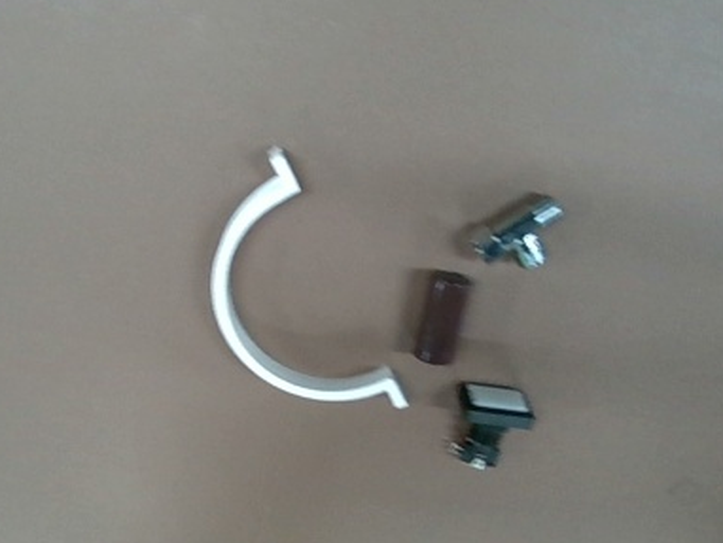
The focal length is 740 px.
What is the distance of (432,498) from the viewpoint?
0.573 metres

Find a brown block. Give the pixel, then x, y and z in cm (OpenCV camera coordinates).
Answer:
(438, 315), at (5.2, 3.0, 50.5)

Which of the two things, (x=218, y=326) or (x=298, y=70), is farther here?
(x=218, y=326)

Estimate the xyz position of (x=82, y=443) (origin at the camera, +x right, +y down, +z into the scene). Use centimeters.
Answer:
(-21.2, 13.0, 53.3)

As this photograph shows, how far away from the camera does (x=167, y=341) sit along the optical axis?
1.693 ft

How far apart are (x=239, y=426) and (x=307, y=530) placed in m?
0.109

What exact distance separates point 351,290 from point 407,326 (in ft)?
0.162

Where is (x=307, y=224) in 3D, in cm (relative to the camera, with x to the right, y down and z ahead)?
(-3.7, -3.1, 50.0)

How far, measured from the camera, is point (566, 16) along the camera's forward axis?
47.7 cm

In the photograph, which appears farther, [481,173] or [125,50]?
[481,173]

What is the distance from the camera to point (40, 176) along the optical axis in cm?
47.6

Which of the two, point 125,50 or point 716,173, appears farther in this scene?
point 716,173

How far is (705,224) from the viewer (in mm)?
525

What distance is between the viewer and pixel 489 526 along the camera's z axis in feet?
1.921

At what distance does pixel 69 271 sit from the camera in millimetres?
495

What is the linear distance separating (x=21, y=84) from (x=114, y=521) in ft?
1.086

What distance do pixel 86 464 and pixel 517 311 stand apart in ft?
1.127

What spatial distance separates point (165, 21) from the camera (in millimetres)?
456
